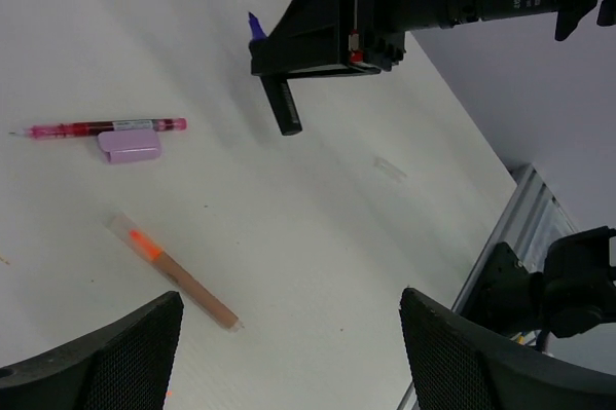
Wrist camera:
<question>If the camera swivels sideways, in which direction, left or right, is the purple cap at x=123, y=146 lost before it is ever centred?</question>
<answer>right</answer>
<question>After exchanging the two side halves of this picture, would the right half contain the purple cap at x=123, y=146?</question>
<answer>yes</answer>
